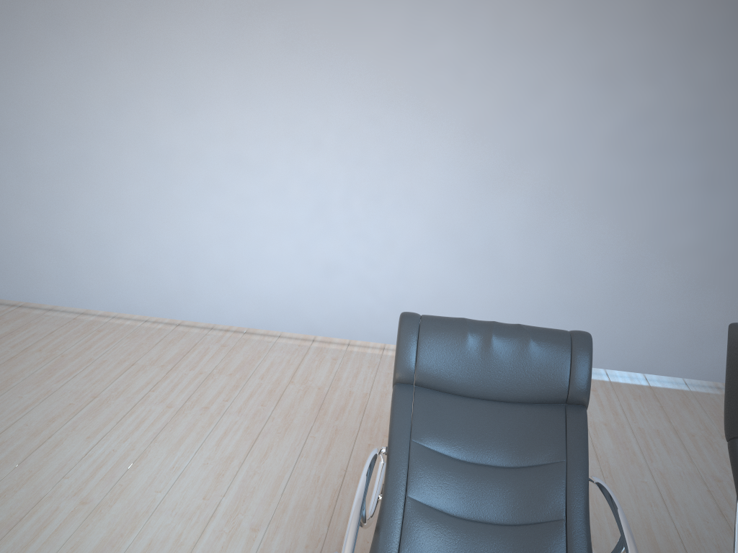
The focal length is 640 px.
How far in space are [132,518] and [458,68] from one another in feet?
9.65

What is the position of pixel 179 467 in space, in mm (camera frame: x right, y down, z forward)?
(-902, 909, 3036)

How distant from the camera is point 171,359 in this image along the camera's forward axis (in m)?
4.09

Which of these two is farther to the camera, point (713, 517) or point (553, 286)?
point (553, 286)

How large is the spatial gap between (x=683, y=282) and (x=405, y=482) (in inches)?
106

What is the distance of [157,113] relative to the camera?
13.7ft

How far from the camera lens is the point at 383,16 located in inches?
149

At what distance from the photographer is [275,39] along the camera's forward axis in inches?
154

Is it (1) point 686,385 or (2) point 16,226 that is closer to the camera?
(1) point 686,385

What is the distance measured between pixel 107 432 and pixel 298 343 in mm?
1475

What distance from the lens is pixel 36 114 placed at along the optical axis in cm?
429

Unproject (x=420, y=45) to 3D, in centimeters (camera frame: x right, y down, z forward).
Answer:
(31, -137, 380)

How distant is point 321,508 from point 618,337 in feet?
7.71

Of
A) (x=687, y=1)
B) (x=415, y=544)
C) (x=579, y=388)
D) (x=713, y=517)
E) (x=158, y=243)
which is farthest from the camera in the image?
(x=158, y=243)

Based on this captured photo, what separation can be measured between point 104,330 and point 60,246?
0.71 m

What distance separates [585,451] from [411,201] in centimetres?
223

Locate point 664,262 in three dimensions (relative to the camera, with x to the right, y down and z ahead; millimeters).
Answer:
(1836, -87, 3966)

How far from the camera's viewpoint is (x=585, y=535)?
6.59 ft

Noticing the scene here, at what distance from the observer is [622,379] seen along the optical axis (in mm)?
4202

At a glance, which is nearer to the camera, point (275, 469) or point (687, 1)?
point (275, 469)

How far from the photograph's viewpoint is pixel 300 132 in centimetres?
406

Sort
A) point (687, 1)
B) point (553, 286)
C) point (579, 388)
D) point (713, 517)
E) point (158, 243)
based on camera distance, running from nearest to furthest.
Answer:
point (579, 388)
point (713, 517)
point (687, 1)
point (553, 286)
point (158, 243)

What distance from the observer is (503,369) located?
2.38 meters
